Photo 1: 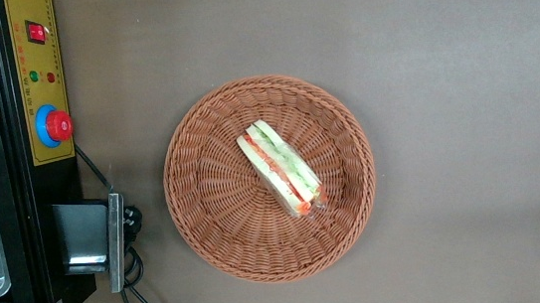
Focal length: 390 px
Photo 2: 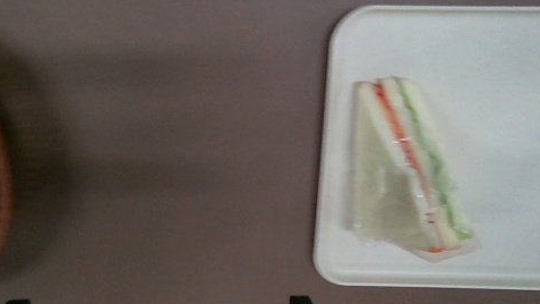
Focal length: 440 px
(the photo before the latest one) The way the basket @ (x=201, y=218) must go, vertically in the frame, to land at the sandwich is up.
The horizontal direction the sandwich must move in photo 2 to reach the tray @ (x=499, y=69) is right.
